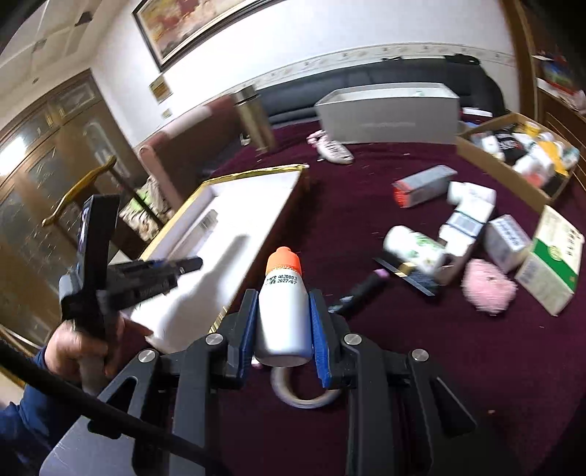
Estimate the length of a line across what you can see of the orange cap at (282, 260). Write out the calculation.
True size: about 1.8 cm
Edges: (268, 260), (299, 260)
Size in pixels = 299 - 268 = 31 px
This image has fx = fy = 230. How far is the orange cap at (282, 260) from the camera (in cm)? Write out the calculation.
Distance = focal length * true size / size in pixels = 230 * 1.8 / 31 = 13.4 cm
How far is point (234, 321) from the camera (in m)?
0.091
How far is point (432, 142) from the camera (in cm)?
33.2
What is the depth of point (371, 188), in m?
0.307
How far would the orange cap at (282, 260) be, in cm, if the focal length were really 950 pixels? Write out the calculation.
Distance = focal length * true size / size in pixels = 950 * 1.8 / 31 = 55.2 cm
